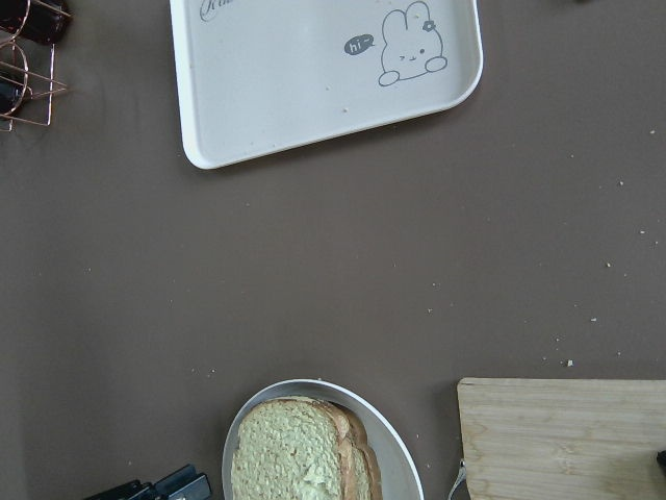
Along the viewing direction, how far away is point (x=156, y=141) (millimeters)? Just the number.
539
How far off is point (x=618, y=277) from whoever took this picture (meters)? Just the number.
0.338
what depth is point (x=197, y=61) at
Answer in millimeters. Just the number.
510
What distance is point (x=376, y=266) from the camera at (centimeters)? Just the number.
42.0
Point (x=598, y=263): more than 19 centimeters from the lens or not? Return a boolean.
true
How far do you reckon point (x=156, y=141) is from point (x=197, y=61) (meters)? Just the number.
0.099
